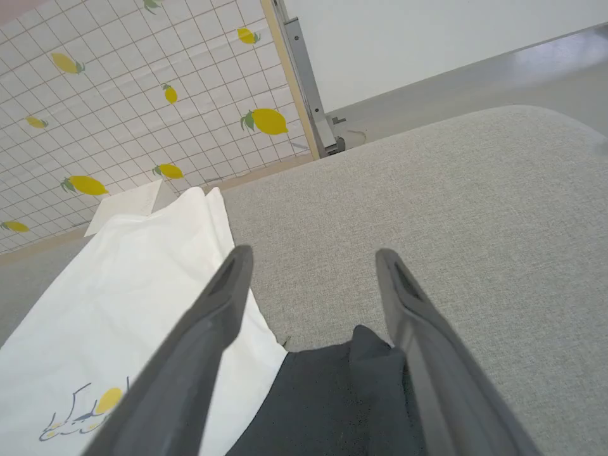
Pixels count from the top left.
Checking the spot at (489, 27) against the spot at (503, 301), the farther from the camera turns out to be the spot at (489, 27).
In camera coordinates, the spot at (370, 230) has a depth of 30.2 centimeters.
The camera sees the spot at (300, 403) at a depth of 21.1 centimeters.
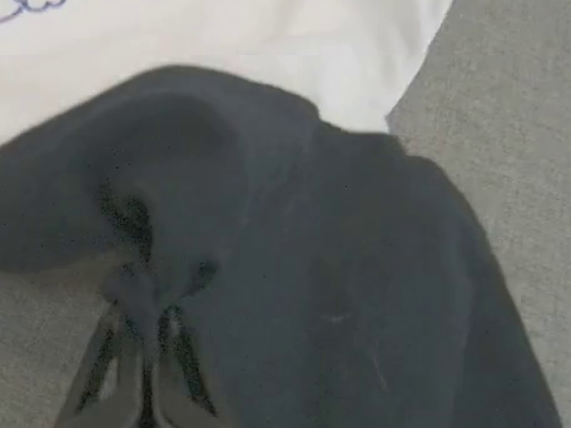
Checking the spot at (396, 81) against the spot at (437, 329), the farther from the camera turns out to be the spot at (396, 81).
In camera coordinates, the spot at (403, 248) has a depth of 18.7 centimeters.
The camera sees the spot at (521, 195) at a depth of 21.4 centimeters.
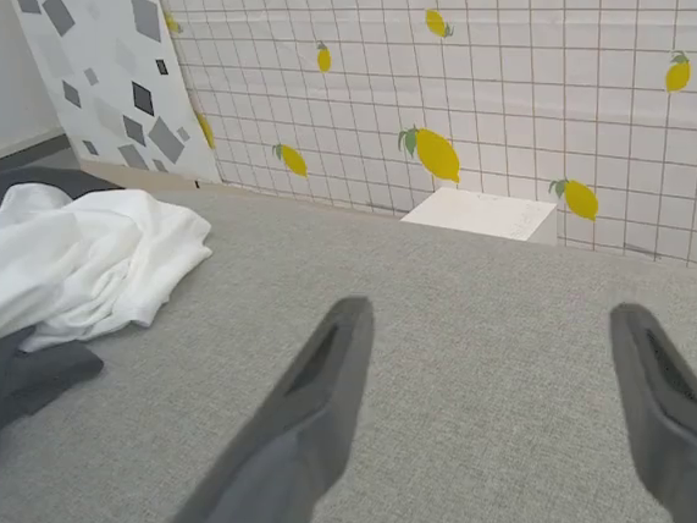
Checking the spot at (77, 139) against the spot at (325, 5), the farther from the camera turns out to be the spot at (77, 139).
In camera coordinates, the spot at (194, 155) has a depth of 146.1 centimeters.
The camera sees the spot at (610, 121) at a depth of 81.1 centimeters.
